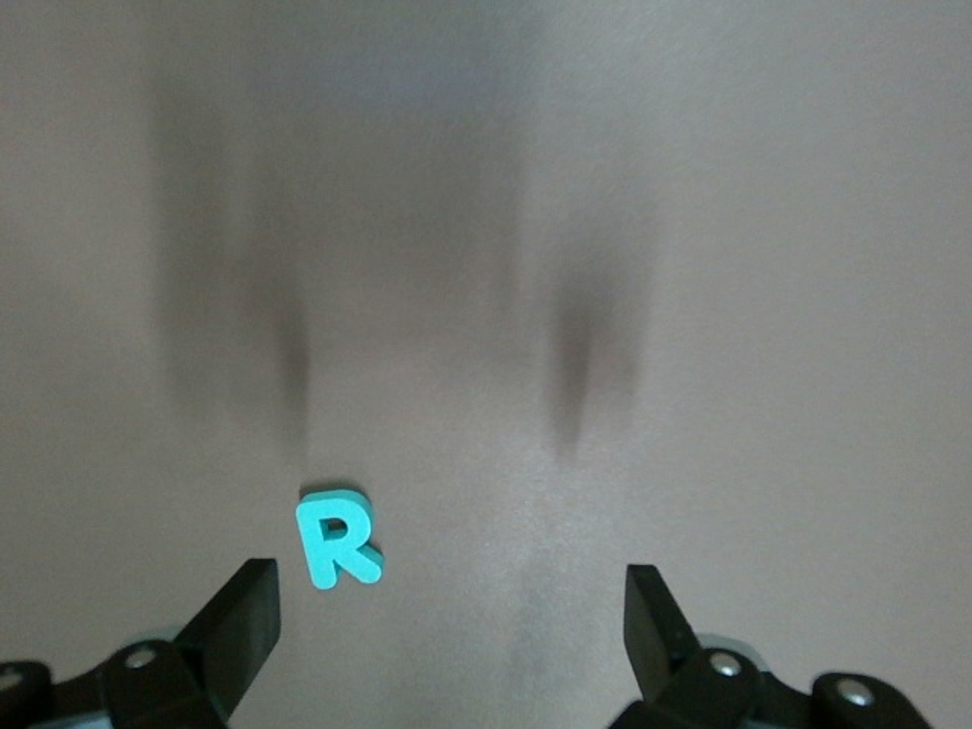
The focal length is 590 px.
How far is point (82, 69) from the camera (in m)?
0.181
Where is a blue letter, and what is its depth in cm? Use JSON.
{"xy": [331, 550], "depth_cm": 20.6}
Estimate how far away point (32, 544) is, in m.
0.214
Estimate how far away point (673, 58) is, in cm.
18.0
